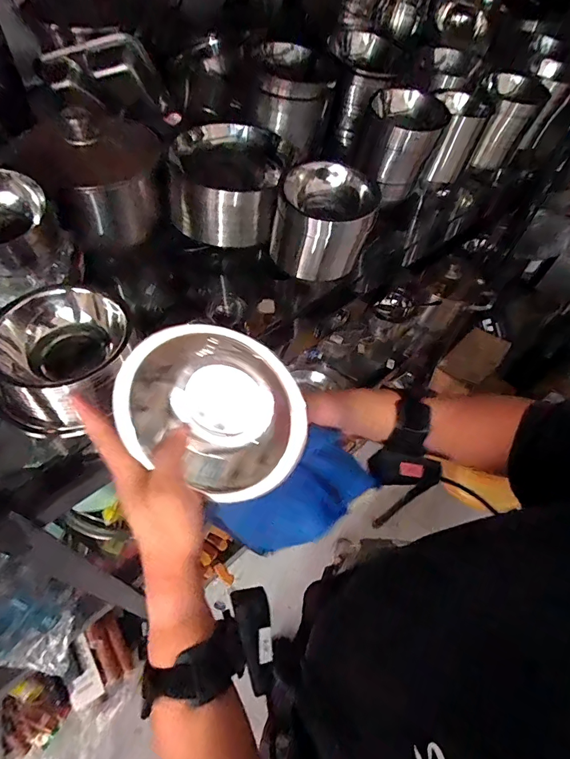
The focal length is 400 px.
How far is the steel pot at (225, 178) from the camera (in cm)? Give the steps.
Endpoints: (227, 122), (226, 249)
Real size ≈ 20.5 cm
Apparent size = √((227 − 226)² + (249 − 122)²) = 127 px
Depth = focal length × real size / apparent size = 400 × 20.5 / 127 = 64.6 cm
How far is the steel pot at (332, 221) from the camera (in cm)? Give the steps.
Endpoints: (343, 165), (299, 280)
Real size ≈ 17.7 cm
Apparent size = √((343 − 299)² + (280 − 165)²) = 123 px
Depth = focal length × real size / apparent size = 400 × 17.7 / 123 = 57.6 cm
